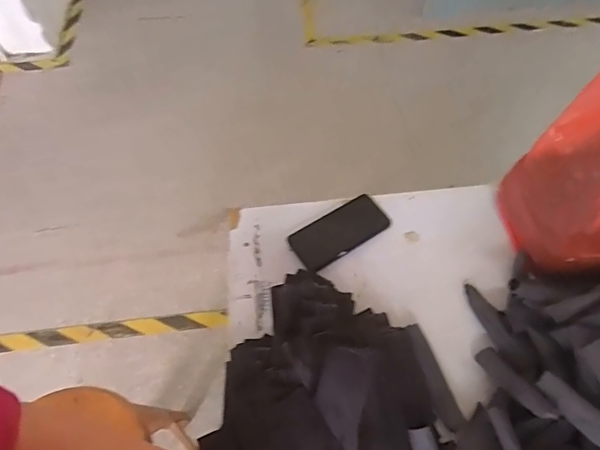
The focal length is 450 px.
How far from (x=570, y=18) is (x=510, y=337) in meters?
2.371

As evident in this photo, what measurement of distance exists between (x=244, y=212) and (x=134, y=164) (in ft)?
4.993

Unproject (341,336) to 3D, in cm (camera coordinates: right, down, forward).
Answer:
(5.7, 14.9, 60.3)

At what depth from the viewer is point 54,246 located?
5.745ft

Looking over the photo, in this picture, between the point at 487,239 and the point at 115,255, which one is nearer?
the point at 487,239

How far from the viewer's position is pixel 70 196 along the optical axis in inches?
73.99

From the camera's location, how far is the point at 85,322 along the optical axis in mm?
1571

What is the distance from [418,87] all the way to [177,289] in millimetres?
1430

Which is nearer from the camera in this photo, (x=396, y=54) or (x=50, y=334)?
(x=50, y=334)

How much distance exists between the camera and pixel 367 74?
218.1 cm

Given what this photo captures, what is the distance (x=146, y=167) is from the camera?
7.054ft

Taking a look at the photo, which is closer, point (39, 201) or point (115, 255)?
point (115, 255)

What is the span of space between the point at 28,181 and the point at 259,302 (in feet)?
5.321

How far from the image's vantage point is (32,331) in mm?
1557

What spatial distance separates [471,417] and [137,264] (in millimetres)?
1352

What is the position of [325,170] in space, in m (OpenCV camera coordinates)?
(0.121, -0.243, 2.048)

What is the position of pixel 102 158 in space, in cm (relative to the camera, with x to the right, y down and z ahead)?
(-87.8, -29.7, 214.0)

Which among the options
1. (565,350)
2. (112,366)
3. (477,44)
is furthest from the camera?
(477,44)

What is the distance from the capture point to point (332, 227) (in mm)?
758

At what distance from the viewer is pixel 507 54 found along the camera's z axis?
2.063 m

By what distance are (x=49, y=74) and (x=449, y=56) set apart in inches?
75.92

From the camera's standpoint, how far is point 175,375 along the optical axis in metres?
1.447

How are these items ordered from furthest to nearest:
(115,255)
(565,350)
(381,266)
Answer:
(115,255)
(381,266)
(565,350)
